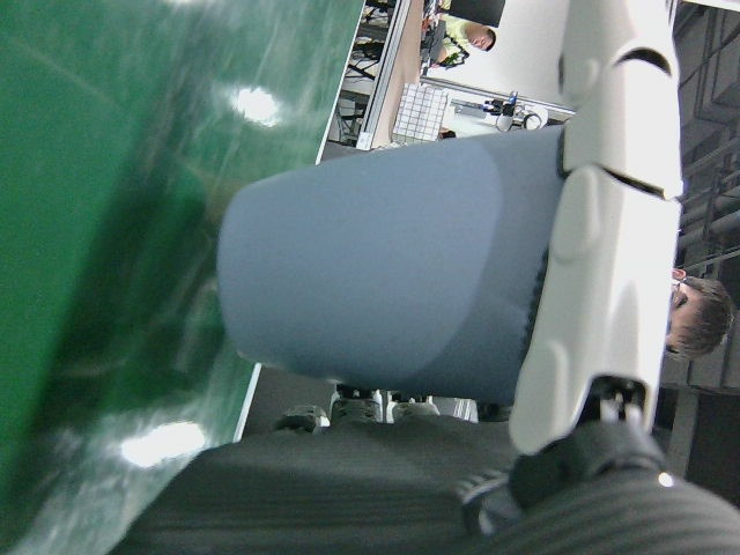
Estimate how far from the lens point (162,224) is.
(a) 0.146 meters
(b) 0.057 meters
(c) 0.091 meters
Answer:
a
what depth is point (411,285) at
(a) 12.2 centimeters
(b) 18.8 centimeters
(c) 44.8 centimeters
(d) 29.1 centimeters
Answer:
a
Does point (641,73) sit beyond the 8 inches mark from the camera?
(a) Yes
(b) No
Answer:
b
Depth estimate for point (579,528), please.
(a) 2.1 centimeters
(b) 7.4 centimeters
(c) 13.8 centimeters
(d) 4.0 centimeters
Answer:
b
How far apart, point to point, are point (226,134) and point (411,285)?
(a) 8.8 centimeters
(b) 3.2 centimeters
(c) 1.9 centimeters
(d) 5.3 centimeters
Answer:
a
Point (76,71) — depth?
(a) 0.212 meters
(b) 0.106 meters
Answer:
b
